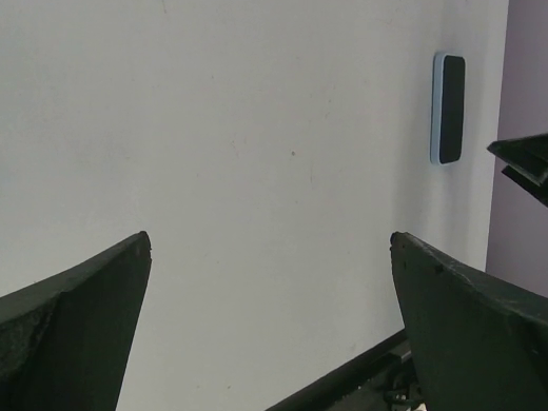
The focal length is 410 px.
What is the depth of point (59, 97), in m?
0.24
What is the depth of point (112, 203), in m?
0.27
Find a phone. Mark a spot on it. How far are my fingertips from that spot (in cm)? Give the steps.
Where the fingertips would meet: pixel (266, 238), depth ≈ 14.9 cm
Phone: pixel (449, 64), depth ≈ 54.9 cm
Forward = object depth - fingertip depth = 54.9 - 14.9 = 40.0 cm
Right of the fingertips ≈ 24.2 cm
Down from the fingertips ≈ -18.6 cm
Distance = √(forward² + right² + down²) = √(40.0² + 24.2² + (-18.6)²) = 50.3 cm
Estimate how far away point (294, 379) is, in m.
0.42
